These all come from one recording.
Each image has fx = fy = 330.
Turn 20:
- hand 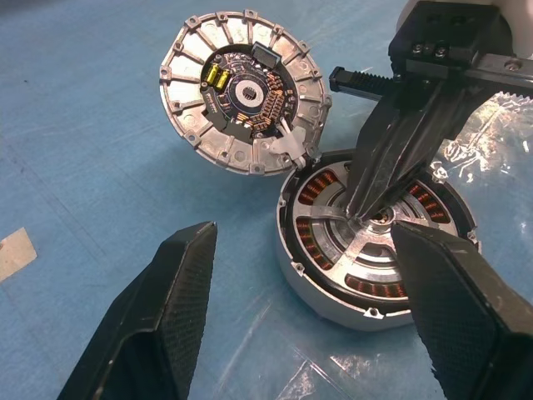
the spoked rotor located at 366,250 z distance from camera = 0.15 m
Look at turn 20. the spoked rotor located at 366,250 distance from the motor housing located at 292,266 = 0.04 m
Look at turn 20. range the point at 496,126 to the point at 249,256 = 0.22 m
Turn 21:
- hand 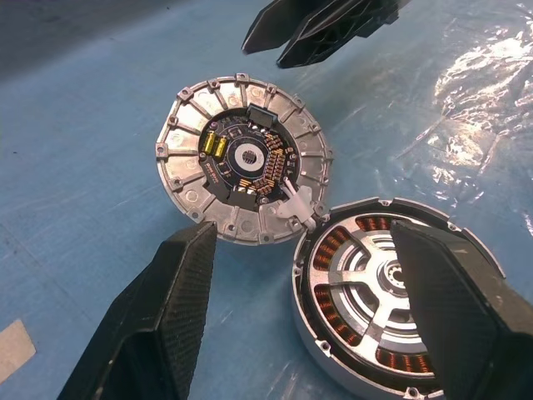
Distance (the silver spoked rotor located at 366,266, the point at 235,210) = 0.07 m
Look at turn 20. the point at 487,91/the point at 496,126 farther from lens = the point at 496,126
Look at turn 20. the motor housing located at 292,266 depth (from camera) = 0.14 m
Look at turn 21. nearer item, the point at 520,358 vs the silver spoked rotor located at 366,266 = the point at 520,358
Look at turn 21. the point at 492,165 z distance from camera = 0.25 m
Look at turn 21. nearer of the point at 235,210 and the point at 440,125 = the point at 235,210
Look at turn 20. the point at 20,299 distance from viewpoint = 0.17 m
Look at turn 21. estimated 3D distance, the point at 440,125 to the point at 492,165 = 0.06 m
